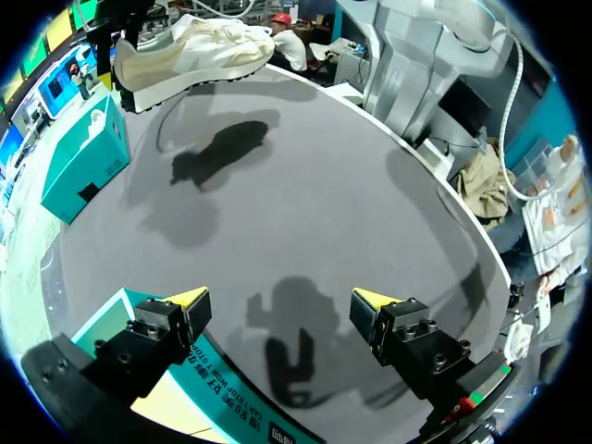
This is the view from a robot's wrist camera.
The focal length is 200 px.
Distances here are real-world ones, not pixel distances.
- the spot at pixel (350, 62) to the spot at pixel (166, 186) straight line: 126.2 cm
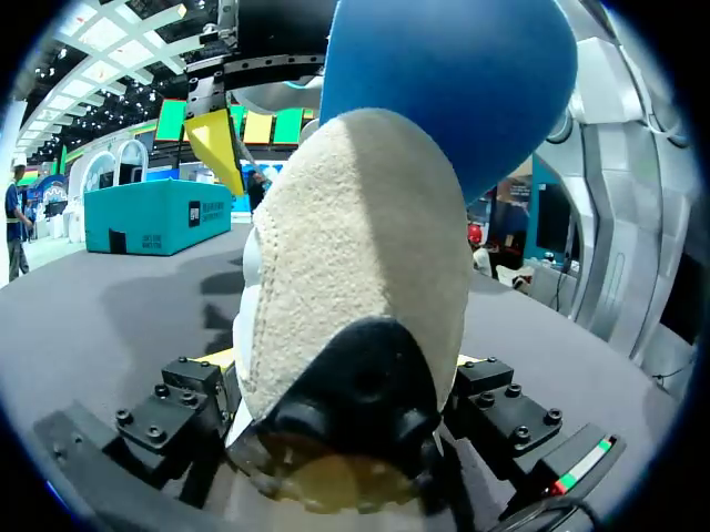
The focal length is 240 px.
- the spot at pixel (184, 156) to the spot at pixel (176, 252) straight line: 724.3 cm
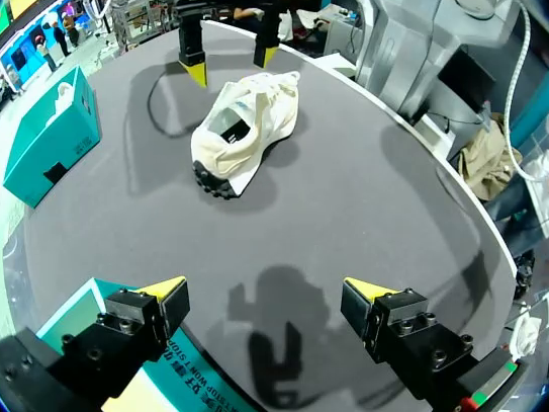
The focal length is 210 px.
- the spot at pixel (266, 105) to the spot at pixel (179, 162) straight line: 18.6 cm
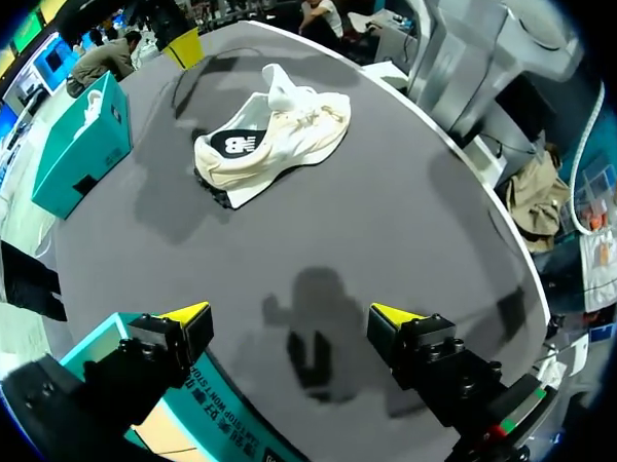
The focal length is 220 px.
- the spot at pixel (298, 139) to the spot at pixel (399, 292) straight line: 26.9 cm
